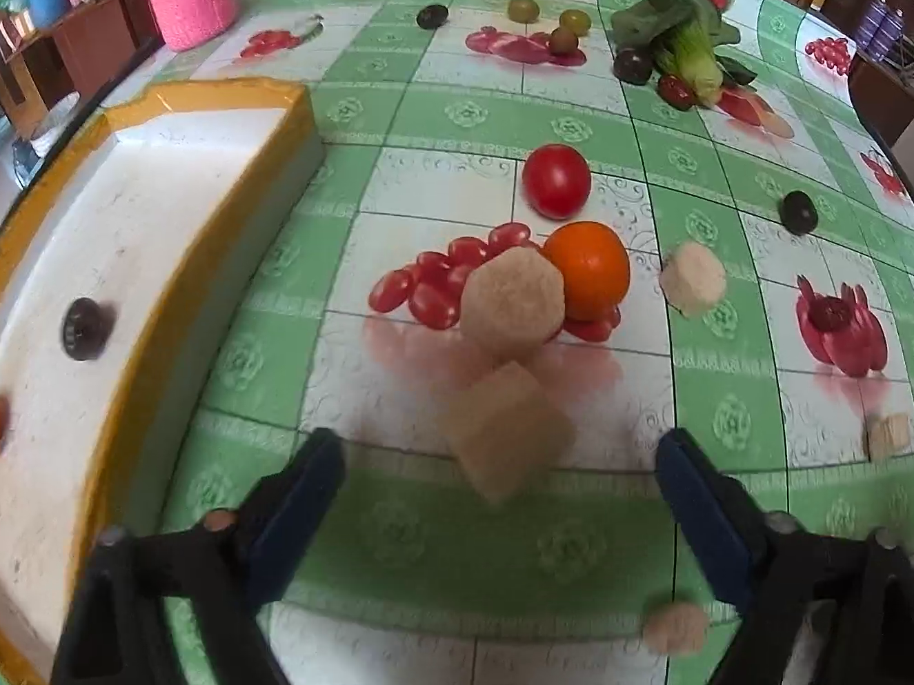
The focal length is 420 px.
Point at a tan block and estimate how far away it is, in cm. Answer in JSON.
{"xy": [508, 437], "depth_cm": 10.5}
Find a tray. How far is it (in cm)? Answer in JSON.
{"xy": [187, 102], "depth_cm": 15.9}
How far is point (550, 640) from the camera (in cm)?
10.5
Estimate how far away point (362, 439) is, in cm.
13.1
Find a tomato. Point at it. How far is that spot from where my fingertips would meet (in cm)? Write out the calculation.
Where the fingertips would meet: pixel (496, 424), depth ≈ 13.1 cm
Tomato: pixel (557, 181), depth ≈ 16.4 cm
Ahead = object depth - fingertip depth = 16.4 - 13.1 = 3.3 cm
Right of the fingertips ≈ 2.4 cm
Down from the fingertips ≈ -8.8 cm
Total distance = √(ahead² + right² + down²) = √(3.3² + 2.4² + (-8.8)²) = 9.7 cm
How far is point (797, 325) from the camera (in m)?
0.173
